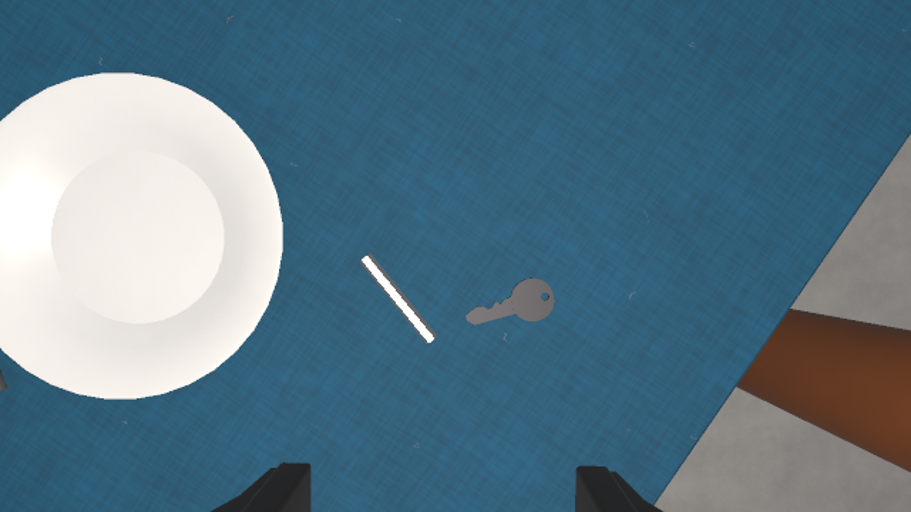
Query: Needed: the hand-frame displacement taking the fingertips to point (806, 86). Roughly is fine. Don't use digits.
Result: right: eighteen centimetres, then up: fourteen centimetres, then forward: fourteen centimetres
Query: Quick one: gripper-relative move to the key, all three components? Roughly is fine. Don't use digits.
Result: right: three centimetres, then up: three centimetres, then forward: fourteen centimetres
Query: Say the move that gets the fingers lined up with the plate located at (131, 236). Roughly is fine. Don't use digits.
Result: left: fifteen centimetres, then up: seven centimetres
